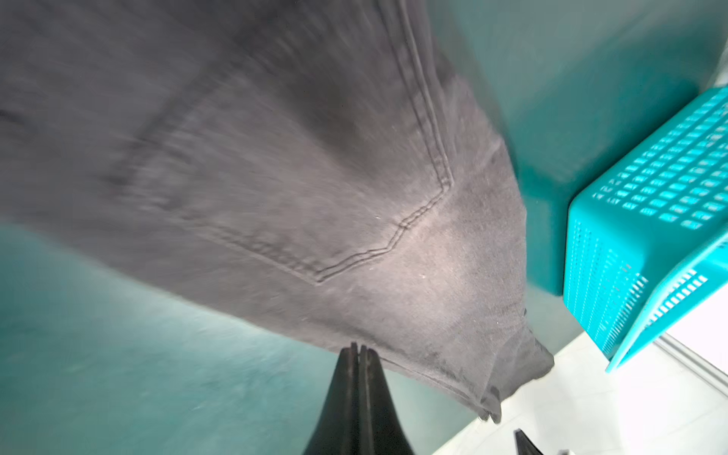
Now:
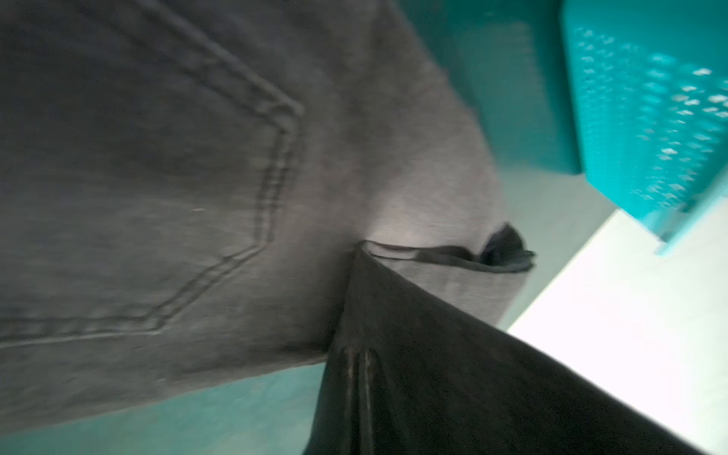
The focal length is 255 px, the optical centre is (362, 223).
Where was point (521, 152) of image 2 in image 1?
[531, 271]
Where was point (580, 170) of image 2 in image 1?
[561, 293]
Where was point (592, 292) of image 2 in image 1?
[552, 400]
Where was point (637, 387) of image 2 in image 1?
out of view
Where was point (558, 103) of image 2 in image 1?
[557, 250]
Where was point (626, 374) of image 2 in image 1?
out of view
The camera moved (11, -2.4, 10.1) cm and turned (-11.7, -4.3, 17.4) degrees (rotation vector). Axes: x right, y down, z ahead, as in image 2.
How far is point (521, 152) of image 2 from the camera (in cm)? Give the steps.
Match in image 1: (531, 271)
Lens distortion: small
Corrected for the turn = (531, 271) rotated by (11.7, 4.3, -17.4) degrees = (560, 162)
Shift in x = 560 − 521 = 39 px
Pixels from centre = 560 − 362 = 198 px
Depth = (focal length × move right − pixels from centre × move ahead) / shift = (255 × 11 − 198 × 10.1) / 39 = (2805 − 1999.8) / 39 = 805.2 / 39 = 20.6 cm
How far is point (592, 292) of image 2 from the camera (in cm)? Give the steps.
Match in image 1: (552, 400)
Lens distortion: small, but non-square pixels can throw off triangulation
Depth ≈ 56.9 cm
